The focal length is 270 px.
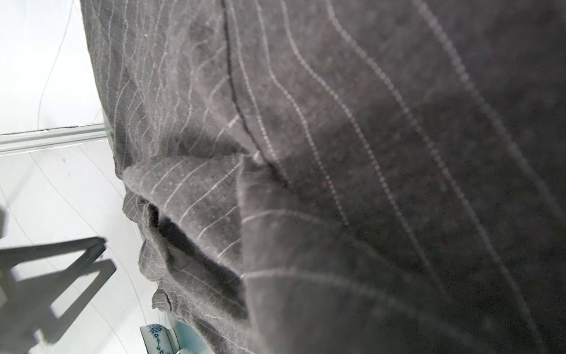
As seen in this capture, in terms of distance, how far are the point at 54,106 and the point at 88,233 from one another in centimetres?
29.1

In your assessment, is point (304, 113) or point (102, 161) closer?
point (304, 113)

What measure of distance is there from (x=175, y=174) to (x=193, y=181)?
0.57 inches

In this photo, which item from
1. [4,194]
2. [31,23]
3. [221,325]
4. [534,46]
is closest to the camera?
[534,46]

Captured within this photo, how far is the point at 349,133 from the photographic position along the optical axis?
63mm

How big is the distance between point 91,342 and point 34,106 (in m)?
0.514

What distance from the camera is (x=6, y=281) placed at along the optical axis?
0.235m

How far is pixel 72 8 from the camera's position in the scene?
49.6 centimetres

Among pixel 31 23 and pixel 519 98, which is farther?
pixel 31 23

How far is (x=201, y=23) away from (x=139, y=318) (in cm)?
77.1

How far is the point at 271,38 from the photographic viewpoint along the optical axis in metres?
0.070

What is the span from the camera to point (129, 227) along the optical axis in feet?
2.420

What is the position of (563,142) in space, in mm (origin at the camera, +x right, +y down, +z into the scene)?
(41, -5, 36)

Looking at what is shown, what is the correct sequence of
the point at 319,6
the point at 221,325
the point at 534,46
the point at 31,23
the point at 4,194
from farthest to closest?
the point at 4,194
the point at 31,23
the point at 221,325
the point at 319,6
the point at 534,46

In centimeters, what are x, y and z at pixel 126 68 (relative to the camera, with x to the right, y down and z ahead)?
(-13.0, -8.5, 23.7)

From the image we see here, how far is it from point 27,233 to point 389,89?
2.849 ft

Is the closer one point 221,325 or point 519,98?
point 519,98

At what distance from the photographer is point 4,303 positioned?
0.233 metres

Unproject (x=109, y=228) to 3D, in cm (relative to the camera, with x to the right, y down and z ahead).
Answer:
(-44.5, 12.5, 72.1)

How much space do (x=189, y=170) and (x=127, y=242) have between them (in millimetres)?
718

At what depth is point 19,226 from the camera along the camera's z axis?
2.158 ft

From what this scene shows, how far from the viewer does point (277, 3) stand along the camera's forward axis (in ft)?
0.215

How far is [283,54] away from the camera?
0.225 ft
